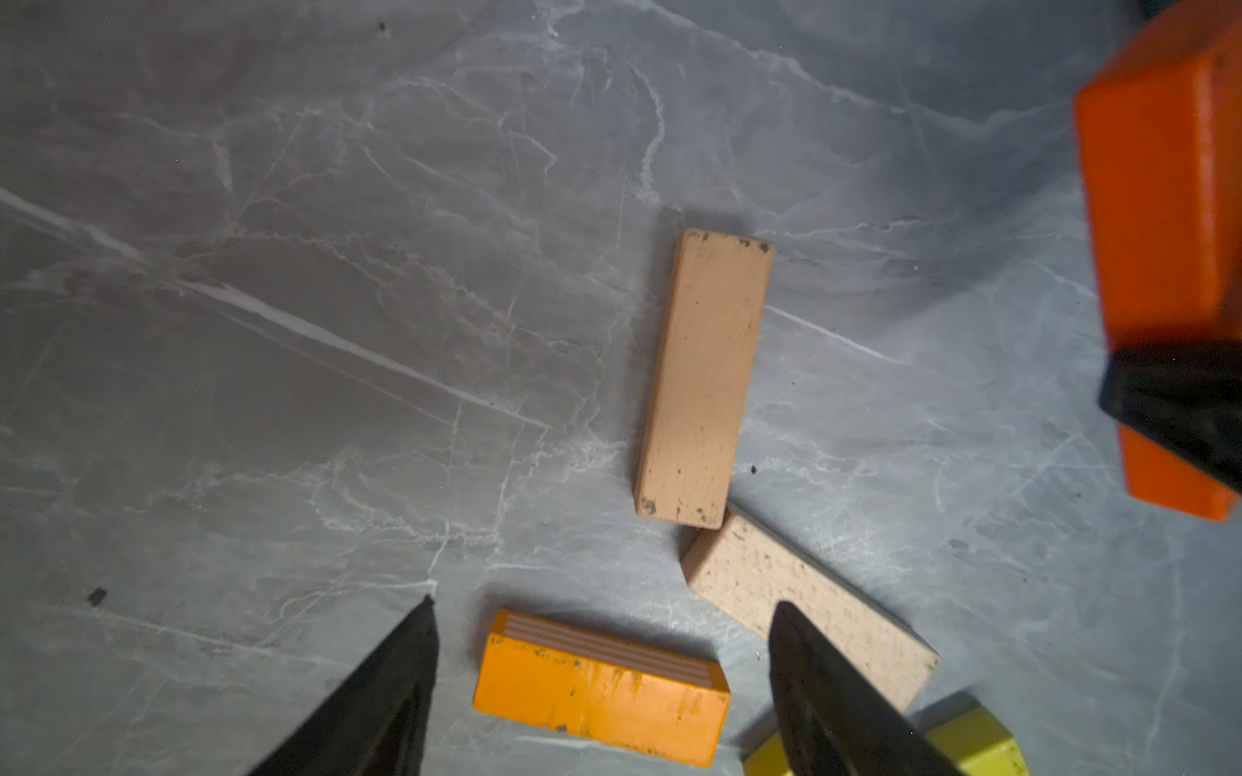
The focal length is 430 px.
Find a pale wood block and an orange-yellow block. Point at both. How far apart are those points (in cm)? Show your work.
Pale wood block: at (722, 265), depth ≈ 13.5 cm
Orange-yellow block: at (566, 680), depth ≈ 14.8 cm
Gap across the image ≈ 13.8 cm
Depth gap = 14.8 − 13.5 = 1.3 cm
Straight-line distance = √(gap across the image² + depth gap²) = √(13.8² + 1.3²) = 13.9 cm
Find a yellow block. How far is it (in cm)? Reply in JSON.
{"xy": [972, 739], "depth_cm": 15.6}
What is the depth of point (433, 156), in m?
0.15
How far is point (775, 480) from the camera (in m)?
0.15
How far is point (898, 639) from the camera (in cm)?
14.7
